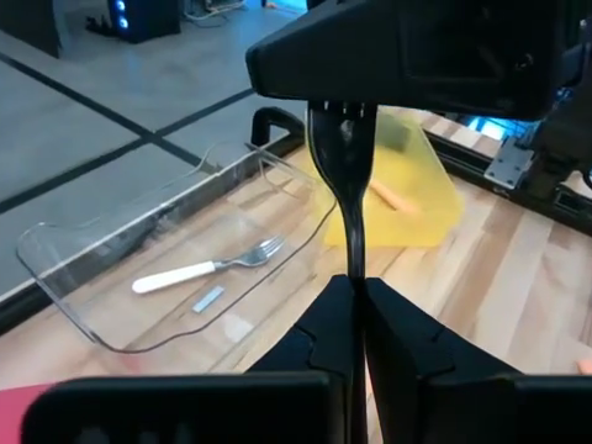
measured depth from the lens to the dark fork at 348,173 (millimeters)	105
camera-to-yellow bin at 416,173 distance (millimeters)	620
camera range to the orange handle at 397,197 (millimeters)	581
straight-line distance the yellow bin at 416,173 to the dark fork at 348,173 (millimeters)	548
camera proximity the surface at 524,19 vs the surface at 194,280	surface at 524,19
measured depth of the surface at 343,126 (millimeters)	103
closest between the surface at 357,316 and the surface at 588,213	surface at 357,316
